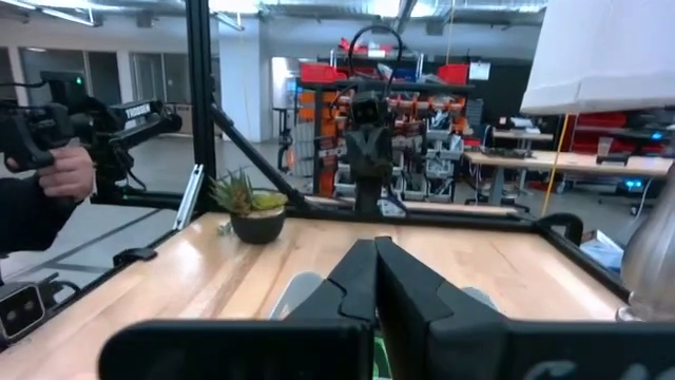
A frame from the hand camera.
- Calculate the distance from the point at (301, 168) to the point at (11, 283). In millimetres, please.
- 2493 millimetres.
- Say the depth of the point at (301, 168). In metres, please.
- 2.831 metres.
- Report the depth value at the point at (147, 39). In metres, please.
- 4.681 metres.
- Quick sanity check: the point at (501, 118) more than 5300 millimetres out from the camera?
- Nope.
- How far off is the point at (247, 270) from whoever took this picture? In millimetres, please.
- 510 millimetres.
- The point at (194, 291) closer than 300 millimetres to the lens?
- Nope.
